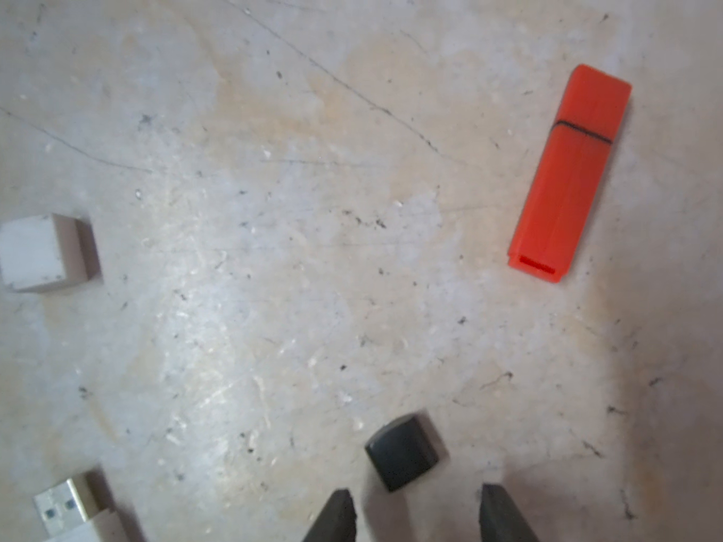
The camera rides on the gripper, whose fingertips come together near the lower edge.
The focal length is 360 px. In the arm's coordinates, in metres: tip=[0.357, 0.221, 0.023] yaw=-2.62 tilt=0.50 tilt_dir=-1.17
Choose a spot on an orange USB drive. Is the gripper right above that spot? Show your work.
Orange USB drive: at (572, 165)
Where the gripper would land: (412, 494)
Gap right in the image ~ 0.043 m
Gap up in the image ~ 0.091 m
Image right, in the arm's axes = (cos(yaw), sin(yaw)) = (cos(-2.62), sin(-2.62)) = (-0.867, -0.498)
Image up, in the arm's axes = (-sin(yaw), cos(yaw)) = (0.498, -0.867)
Move = gap right * image right + gap up * image up = 0.043 * (-0.867, -0.498) + 0.091 * (0.498, -0.867) = (0.008, -0.100) m
Goal = tip + move = (0.357, 0.221) + (0.008, -0.100) = (0.365, 0.121) m
Length of the move = sqrt(0.008**2 + (-0.100)**2) = 0.100 m
Lined up (within 0.02 m)? 0.100 >= 0.02, so no
